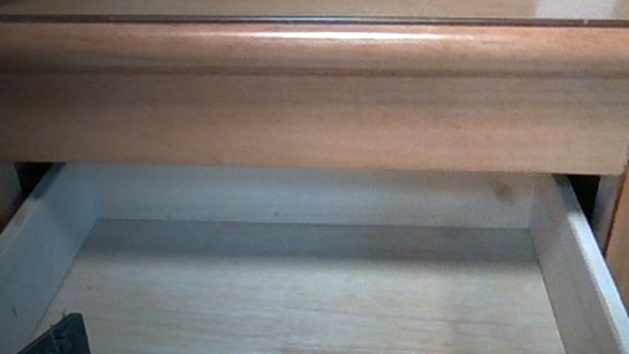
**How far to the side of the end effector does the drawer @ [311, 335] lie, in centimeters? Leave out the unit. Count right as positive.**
-0.9

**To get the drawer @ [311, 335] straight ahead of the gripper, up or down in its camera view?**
down

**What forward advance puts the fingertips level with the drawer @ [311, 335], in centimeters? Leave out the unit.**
26.1

